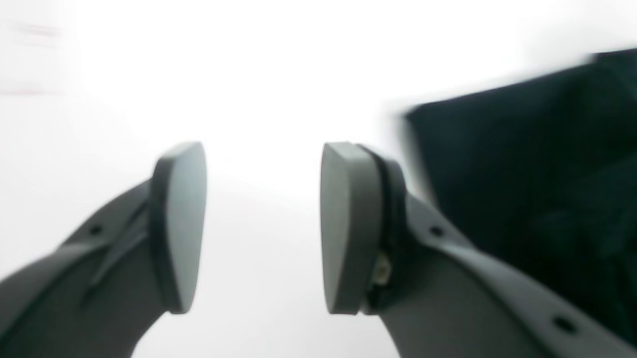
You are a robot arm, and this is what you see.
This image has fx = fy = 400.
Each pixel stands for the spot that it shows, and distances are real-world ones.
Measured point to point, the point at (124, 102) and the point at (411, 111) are 17.7 cm apart.
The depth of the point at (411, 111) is 26.3 cm.
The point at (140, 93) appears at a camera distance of 23.5 cm.
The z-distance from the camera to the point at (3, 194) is 20.9 cm.
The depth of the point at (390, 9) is 27.8 cm.
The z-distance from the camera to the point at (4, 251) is 20.5 cm.
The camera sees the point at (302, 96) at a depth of 25.6 cm.
